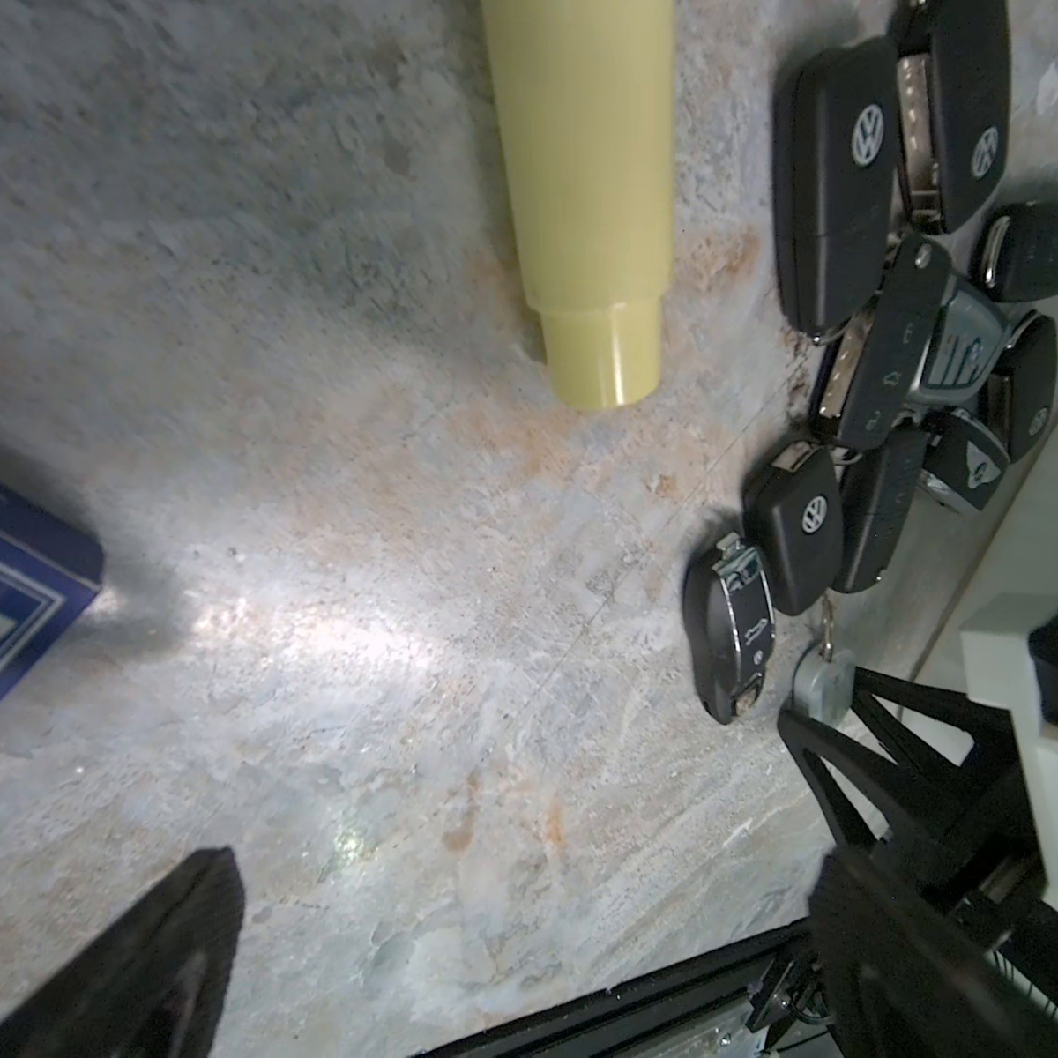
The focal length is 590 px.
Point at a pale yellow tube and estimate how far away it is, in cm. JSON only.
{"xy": [581, 56], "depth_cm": 9.2}
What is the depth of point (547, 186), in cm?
10.2
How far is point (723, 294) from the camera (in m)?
0.16
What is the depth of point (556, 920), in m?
0.24
